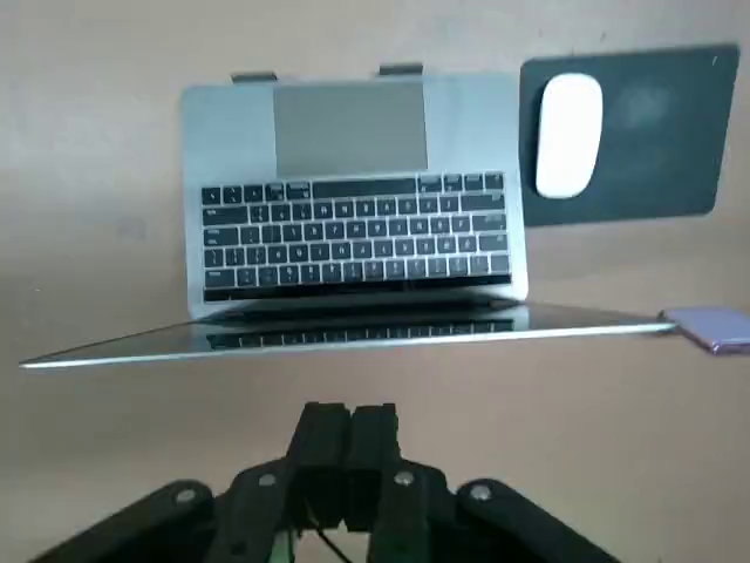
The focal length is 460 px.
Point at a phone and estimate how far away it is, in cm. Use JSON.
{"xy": [715, 330], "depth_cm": 45.3}
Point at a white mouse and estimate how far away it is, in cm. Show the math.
Location: (568, 134)
Edge pixels: (564, 198), (574, 73)
Span in the image = sqrt((574 - 564)^2 + (198 - 73)^2) = 125 px
Real span ≈ 11.5 cm
Distance = focal length * real span / span in the image = 460 * 11.5 / 125 = 42.3 cm
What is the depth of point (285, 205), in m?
0.41
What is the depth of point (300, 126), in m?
0.40
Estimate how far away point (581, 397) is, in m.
0.55
